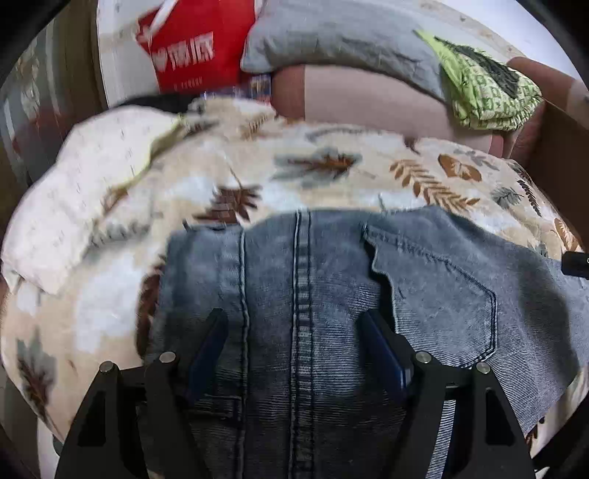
Question: Distance between the pink cushion seen at (368, 100) and the leaf-print blanket seen at (331, 177) please
Answer: Approx. 394mm.

Question: Work out how far the leaf-print blanket seen at (331, 177) is from the camera's viewpoint.
Answer: Approx. 285mm.

Question: please estimate depth for the pink cushion seen at (368, 100)
Answer: Approx. 479mm.

